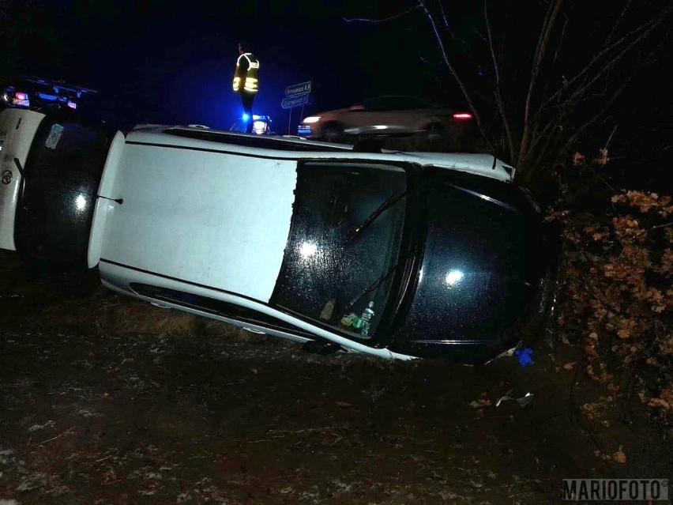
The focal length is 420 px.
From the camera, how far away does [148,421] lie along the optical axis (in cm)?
311

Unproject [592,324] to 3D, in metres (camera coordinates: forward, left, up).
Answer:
(3.58, -2.17, -0.61)

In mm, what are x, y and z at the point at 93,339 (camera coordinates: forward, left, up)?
(4094, 2349, -840)

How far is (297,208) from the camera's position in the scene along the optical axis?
123 inches

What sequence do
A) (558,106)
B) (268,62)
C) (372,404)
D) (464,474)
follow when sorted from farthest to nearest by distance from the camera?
1. (268,62)
2. (558,106)
3. (372,404)
4. (464,474)

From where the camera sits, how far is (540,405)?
320 cm

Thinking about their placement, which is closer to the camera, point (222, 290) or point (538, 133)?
point (222, 290)

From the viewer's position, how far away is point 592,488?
8.54 ft

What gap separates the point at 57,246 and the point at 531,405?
13.6 feet

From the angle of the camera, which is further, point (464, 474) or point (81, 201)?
point (81, 201)

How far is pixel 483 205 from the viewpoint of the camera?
310 centimetres

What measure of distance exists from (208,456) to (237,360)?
3.56 feet

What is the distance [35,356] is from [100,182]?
1.67 m

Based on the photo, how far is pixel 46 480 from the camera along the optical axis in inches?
103

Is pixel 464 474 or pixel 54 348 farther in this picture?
pixel 54 348

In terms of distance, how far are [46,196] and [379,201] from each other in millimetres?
2940

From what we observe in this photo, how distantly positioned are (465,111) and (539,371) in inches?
220

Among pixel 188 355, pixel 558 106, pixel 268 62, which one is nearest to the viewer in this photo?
pixel 188 355

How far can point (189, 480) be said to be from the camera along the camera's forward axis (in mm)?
2658

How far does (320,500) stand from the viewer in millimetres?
2525

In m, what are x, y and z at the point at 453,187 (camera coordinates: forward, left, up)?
(3.14, -0.86, 0.48)

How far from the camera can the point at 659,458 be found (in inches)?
107

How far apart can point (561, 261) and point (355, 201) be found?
63.2 inches
